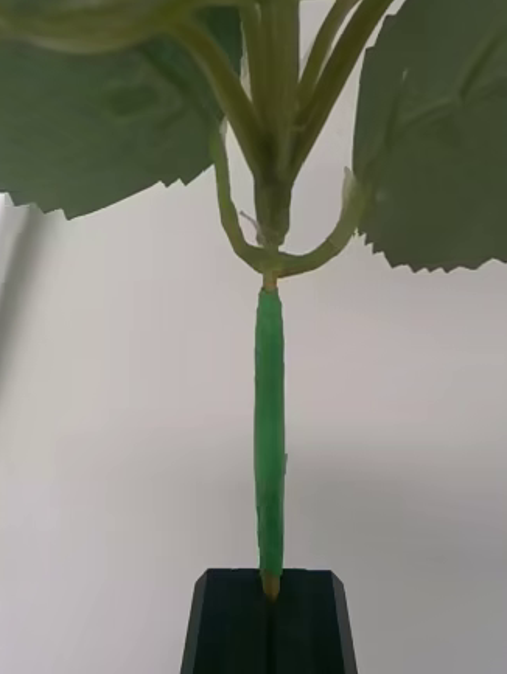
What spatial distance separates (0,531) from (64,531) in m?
0.033

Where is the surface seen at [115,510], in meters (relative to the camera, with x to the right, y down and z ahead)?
(-0.072, 0.091, 0.332)

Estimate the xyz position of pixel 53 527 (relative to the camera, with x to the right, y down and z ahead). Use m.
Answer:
(-0.104, 0.099, 0.331)

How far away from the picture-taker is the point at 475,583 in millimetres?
332

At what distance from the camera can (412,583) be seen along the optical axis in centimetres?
33.1

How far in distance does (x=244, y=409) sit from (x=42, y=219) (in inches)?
6.28

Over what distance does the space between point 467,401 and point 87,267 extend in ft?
0.749

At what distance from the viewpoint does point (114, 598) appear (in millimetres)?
327

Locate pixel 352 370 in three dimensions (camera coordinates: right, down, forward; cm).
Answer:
(5.6, 1.8, 34.6)

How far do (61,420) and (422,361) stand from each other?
0.202 meters

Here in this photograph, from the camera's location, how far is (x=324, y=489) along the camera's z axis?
0.337 m

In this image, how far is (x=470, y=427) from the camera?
343mm

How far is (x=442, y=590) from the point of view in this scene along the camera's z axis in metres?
0.331

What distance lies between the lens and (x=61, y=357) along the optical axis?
34.2 centimetres

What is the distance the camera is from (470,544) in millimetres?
335

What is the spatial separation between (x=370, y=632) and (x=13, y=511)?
197 mm

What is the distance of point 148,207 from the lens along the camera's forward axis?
35.5 centimetres
